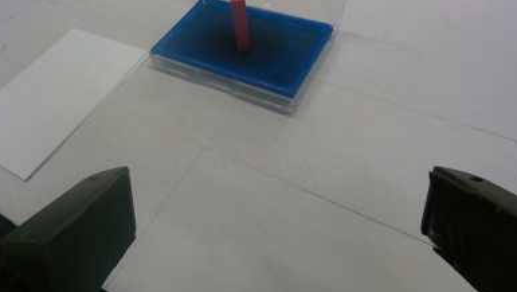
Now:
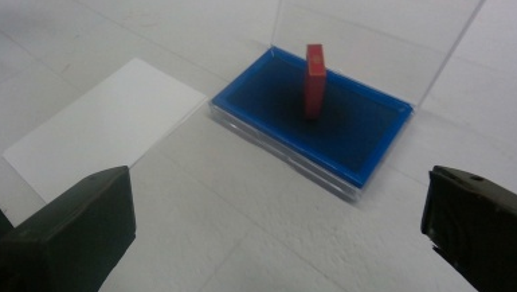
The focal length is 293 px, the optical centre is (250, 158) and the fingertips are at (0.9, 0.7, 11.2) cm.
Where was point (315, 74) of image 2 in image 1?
[238, 11]
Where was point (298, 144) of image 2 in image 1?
[235, 72]
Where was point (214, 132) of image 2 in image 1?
[158, 80]
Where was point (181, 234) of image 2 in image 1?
[138, 168]
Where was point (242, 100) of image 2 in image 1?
[180, 46]
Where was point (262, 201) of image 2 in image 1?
[209, 127]
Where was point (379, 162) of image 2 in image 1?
[307, 75]
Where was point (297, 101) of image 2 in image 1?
[229, 38]
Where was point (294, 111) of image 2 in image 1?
[228, 47]
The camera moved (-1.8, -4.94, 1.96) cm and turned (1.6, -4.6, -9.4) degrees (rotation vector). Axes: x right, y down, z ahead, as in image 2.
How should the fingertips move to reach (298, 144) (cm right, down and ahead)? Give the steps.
Match in image 1: (235, 72)
Lens distortion: small
Without the rotation = (235, 72) rotated by (-1.6, 4.6, 9.4) degrees = (272, 81)
Disparity in y = 81 - 144 = -63 px
Pixels from centre = 81 - 158 = -77 px
Depth = (focal length * move down - pixels from centre * move ahead) / disparity = (293 * (-4.94) - (-77) * 1.96) / (-63) = (-1447.42 - (-150.92)) / (-63) = -1296.5 / (-63) = 20.6 cm
Right of the camera = (x - centre x) * depth / focal length = (298 - 250) * 20.6 / 293 = 3.4 cm
Down from the camera = (y - centre y) * depth / focal length = (144 - 158) * 20.6 / 293 = -1.0 cm
Offset = (right, down, depth) - fingertips = (3.4, -1.0, 20.6) - (0.9, 0.7, 11.2) = (2.5, -1.7, 9.4) cm
Would the fingertips close on that exact spot? no
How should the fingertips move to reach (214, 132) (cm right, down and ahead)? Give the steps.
Match in image 1: (158, 80)
Lens distortion: small
Without the rotation = (158, 80) rotated by (-1.6, 4.6, 9.4) degrees = (197, 78)
Disparity in y = 78 - 132 = -54 px
Pixels from centre = 78 - 158 = -80 px
Depth = (focal length * move down - pixels from centre * move ahead) / disparity = (293 * (-4.94) - (-80) * 1.96) / (-54) = (-1447.42 - (-156.8)) / (-54) = -1290.62 / (-54) = 23.9 cm
Right of the camera = (x - centre x) * depth / focal length = (214 - 250) * 23.9 / 293 = -2.9 cm
Down from the camera = (y - centre y) * depth / focal length = (132 - 158) * 23.9 / 293 = -2.1 cm
Offset = (right, down, depth) - fingertips = (-2.9, -2.1, 23.9) - (0.9, 0.7, 11.2) = (-3.8, -2.8, 12.7) cm
Would the fingertips close on that exact spot? no
